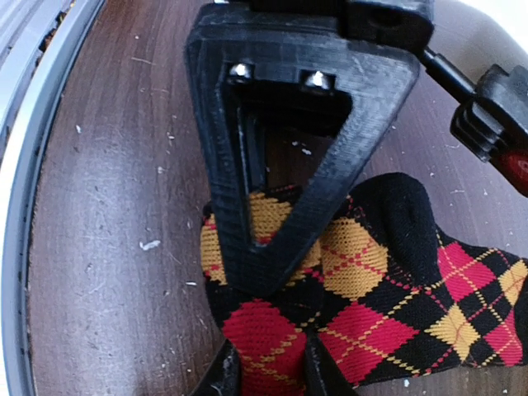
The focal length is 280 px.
To center on the argyle sock seen at 418,301, the arm must translate right.
To be level with the argyle sock seen at 418,301, the gripper must still advance 0.6 inches.
